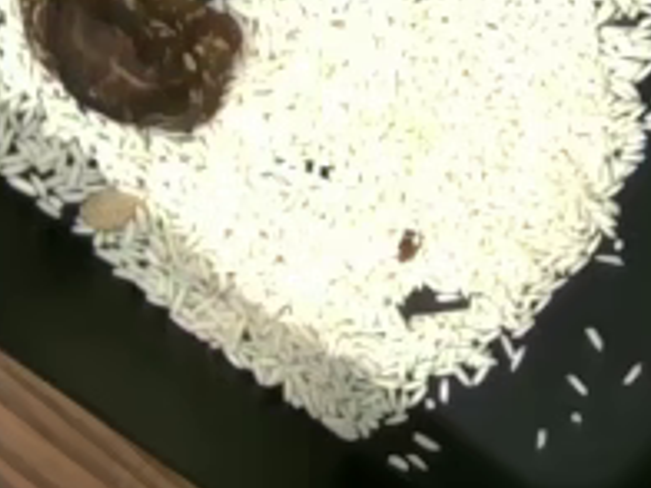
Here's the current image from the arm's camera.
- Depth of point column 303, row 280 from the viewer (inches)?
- About 10.0 in
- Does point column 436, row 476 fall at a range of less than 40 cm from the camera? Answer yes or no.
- Yes
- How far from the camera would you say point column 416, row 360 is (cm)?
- About 26.2 cm
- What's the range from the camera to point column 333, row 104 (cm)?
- About 24.1 cm
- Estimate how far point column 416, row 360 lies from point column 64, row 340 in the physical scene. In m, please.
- About 0.078 m
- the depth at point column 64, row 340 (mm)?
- About 237 mm
